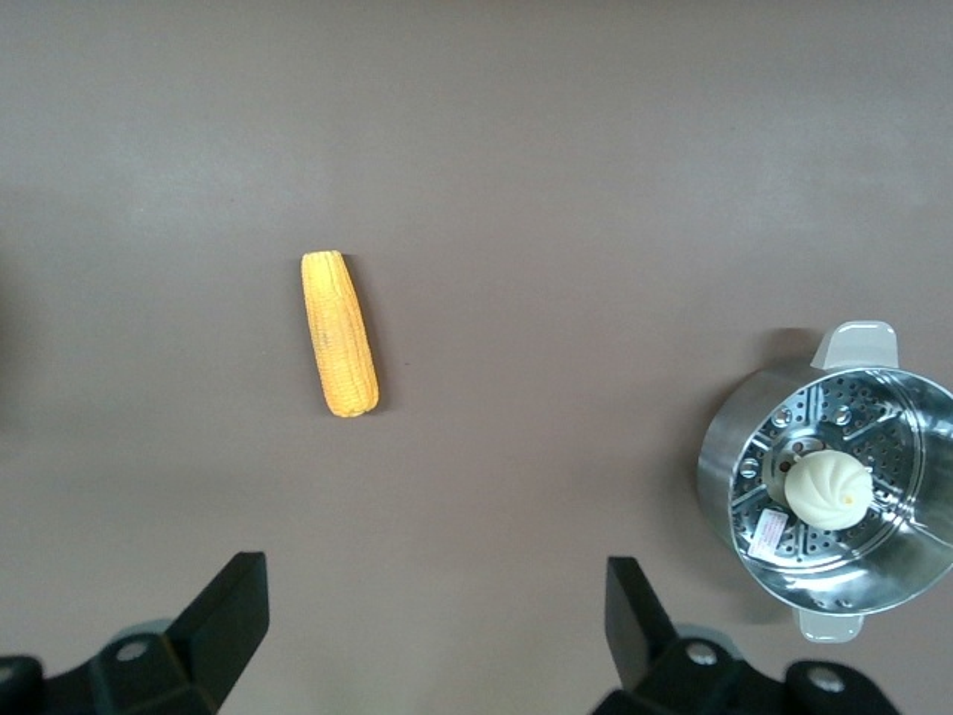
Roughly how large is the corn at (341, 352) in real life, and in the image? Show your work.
True size ≈ 15.1 cm
Edge pixels: (319, 252), (356, 415)
Size in the image = √((356 − 319)² + (415 − 252)²) = 167 px
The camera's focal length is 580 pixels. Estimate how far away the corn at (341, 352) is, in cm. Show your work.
Depth = focal length × true size ÷ size in the image = 580 × 15.1 ÷ 167 = 52.4 cm
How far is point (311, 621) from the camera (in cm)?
60.8
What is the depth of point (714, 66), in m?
0.523
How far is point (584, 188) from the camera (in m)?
0.538
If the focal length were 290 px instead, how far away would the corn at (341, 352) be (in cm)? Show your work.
Depth = focal length × true size ÷ size in the image = 290 × 15.1 ÷ 167 = 26.2 cm
